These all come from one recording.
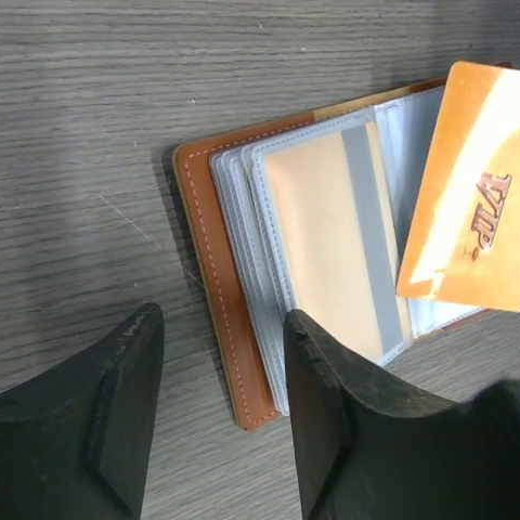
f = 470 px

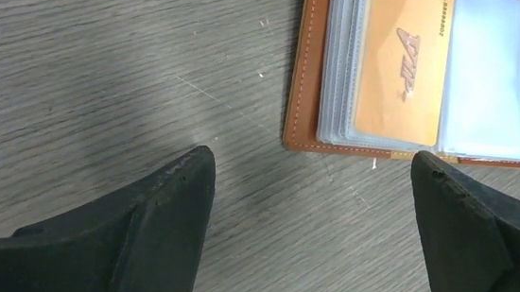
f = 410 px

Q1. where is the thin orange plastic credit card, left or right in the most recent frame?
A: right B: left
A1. A

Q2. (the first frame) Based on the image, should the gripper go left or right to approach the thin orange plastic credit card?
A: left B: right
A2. B

